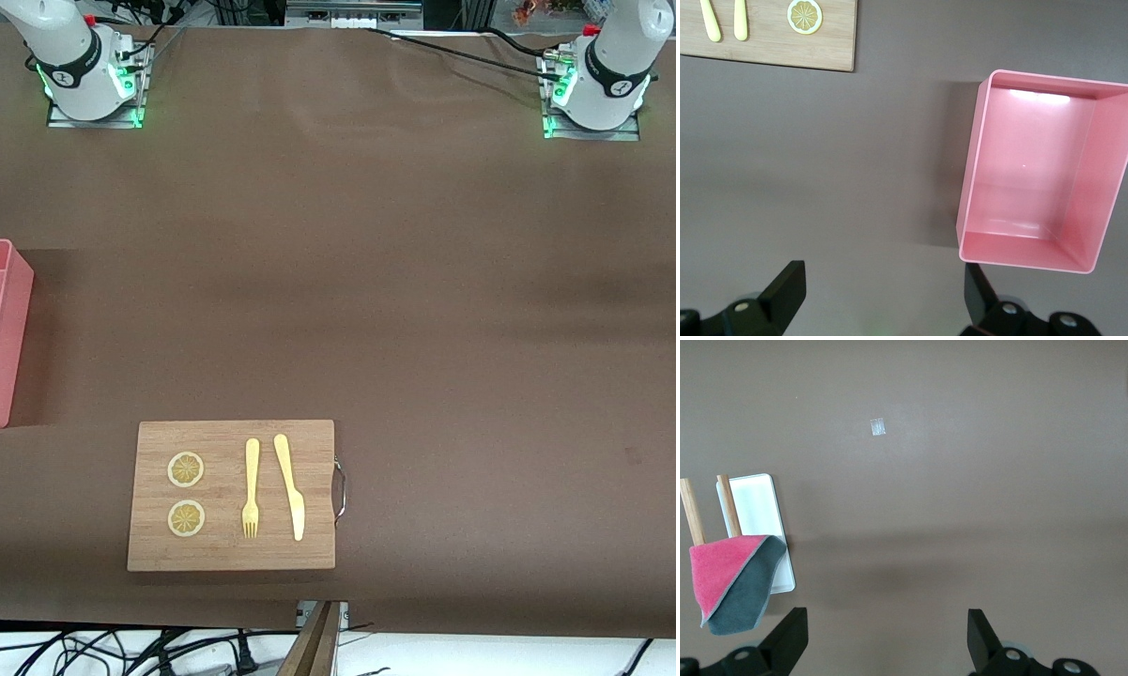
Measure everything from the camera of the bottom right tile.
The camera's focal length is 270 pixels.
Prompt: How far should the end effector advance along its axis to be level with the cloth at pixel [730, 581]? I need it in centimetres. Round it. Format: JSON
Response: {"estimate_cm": 25}

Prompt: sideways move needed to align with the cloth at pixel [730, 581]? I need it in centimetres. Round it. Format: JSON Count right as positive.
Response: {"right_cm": -27}

